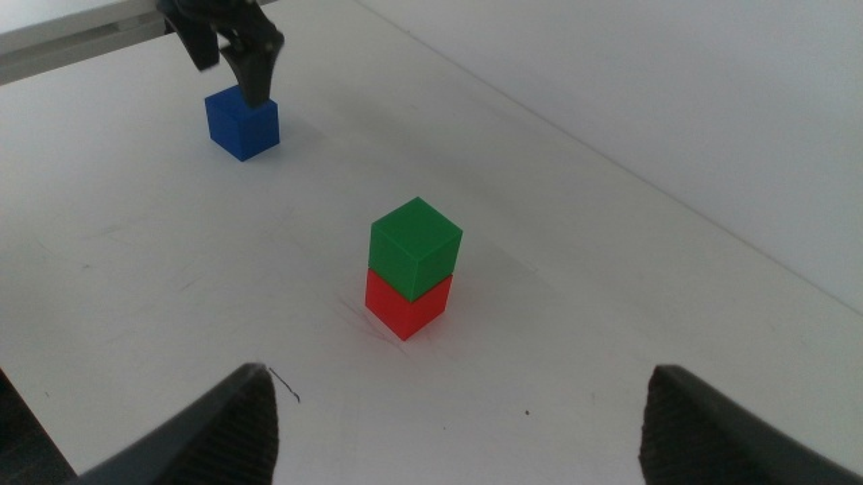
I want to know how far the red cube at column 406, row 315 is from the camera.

It's roughly 48.7 cm from the lens.

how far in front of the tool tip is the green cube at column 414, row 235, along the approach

That'd be 32.6 cm.

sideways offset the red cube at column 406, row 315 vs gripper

Approximately 2.6 cm to the left.

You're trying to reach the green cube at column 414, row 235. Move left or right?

Should be left.

